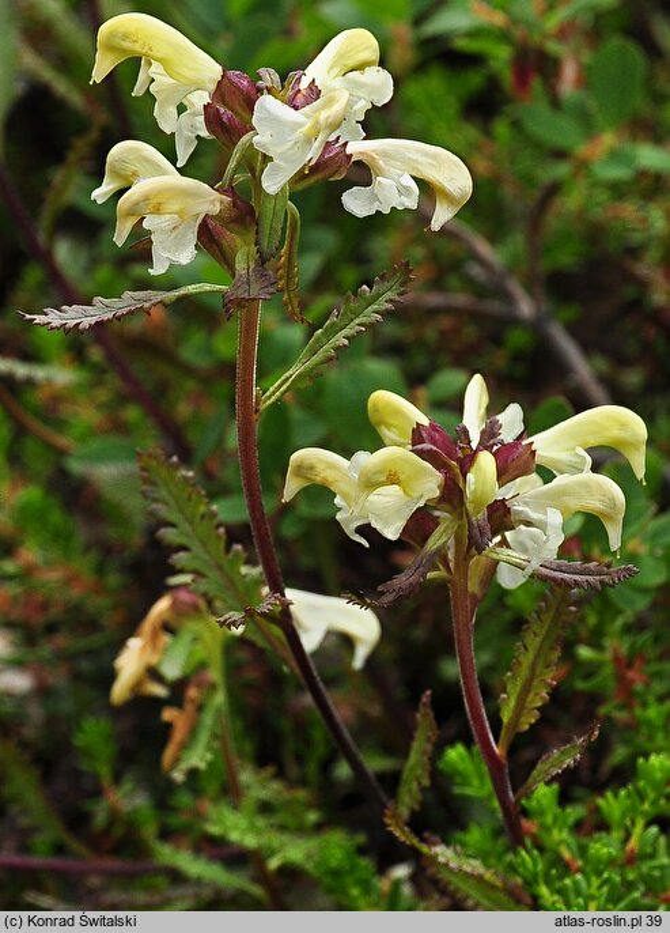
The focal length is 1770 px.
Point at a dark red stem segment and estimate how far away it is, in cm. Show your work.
Location: (268, 544)
Endpoints: (239, 303), (382, 809)
Size in the image = sqrt((382 - 239)^2 + (809 - 303)^2) = 526 px
Actual size: about 6.0 cm
Depth = focal length * actual size / size in the image = 1770 * 6.0 / 526 = 20.2 cm
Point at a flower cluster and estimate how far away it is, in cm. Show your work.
Location: (268, 124)
Endpoints: (91, 78), (464, 165)
Size in the image = sqrt((464 - 91)^2 + (165 - 78)^2) = 383 px
Actual size: about 4.2 cm
Depth = focal length * actual size / size in the image = 1770 * 4.2 / 383 = 19.4 cm
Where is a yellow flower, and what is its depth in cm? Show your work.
Location: (367, 486)
Endpoints: (287, 473), (435, 497)
Size in the image = sqrt((435 - 287)^2 + (497 - 473)^2) = 150 px
Actual size: about 1.7 cm
Depth = focal length * actual size / size in the image = 1770 * 1.7 / 150 = 20.1 cm
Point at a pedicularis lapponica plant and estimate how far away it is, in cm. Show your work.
Location: (379, 490)
Endpoints: (169, 27), (488, 905)
Size in the image = sqrt((488 - 169)^2 + (905 - 27)^2) = 934 px
Actual size: about 10.5 cm
Depth = focal length * actual size / size in the image = 1770 * 10.5 / 934 = 19.9 cm
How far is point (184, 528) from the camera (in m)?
0.215
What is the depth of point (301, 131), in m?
0.182
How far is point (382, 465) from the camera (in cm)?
19.3
